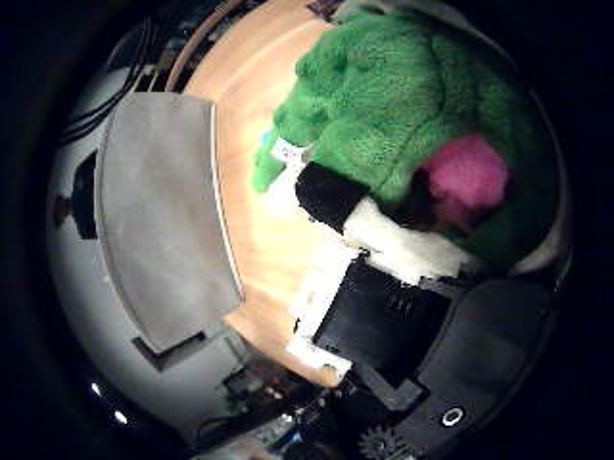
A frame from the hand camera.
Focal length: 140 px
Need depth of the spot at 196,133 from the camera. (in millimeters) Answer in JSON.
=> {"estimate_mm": 137}
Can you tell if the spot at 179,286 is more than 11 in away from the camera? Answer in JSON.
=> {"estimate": false}
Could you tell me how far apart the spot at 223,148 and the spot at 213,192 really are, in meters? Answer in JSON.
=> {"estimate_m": 0.058}
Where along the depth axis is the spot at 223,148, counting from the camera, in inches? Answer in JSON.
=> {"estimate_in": 5.9}
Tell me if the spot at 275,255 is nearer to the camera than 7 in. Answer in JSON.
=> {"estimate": true}
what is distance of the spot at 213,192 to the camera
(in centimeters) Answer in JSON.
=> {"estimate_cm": 16.8}
